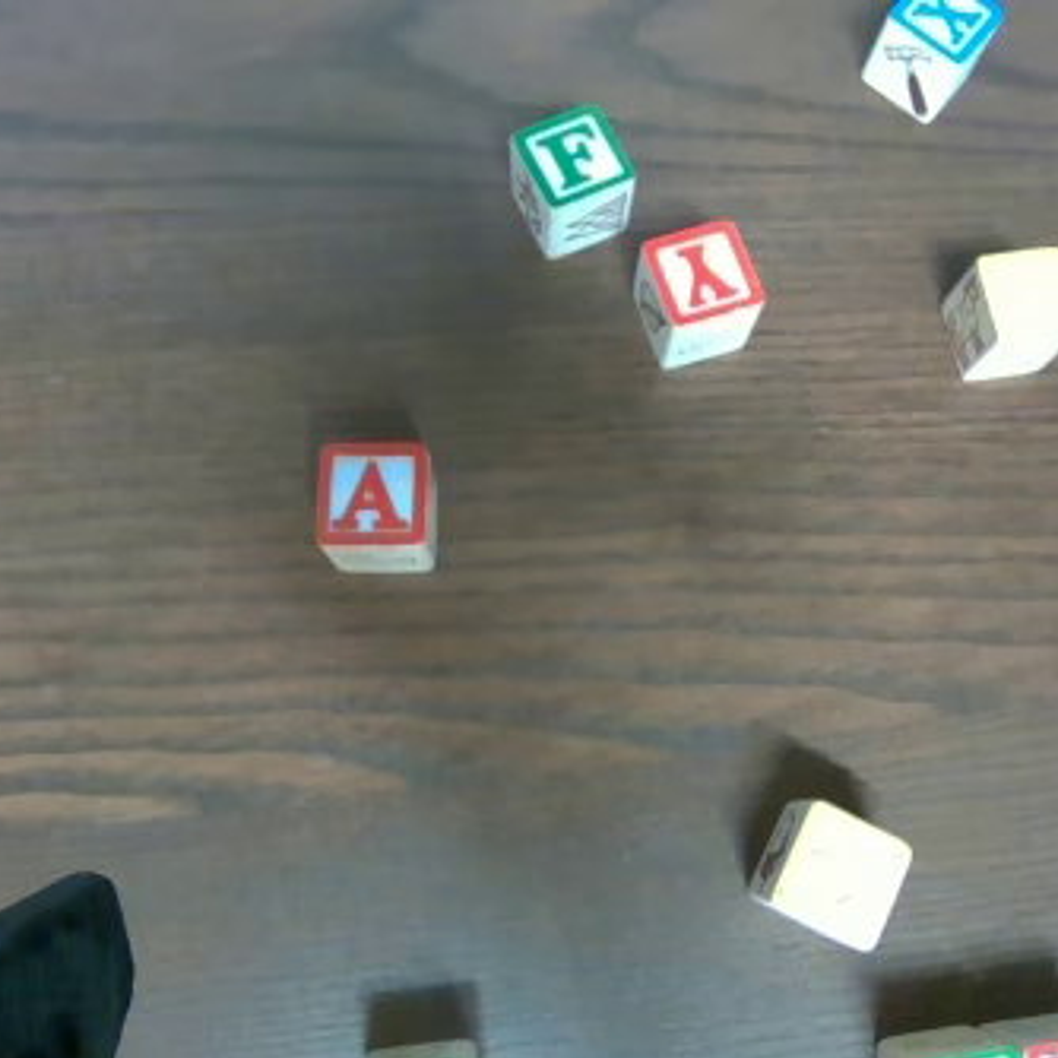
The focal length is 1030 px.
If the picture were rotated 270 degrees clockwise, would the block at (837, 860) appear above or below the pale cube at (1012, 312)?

below

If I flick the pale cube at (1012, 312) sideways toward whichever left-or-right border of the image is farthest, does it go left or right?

left

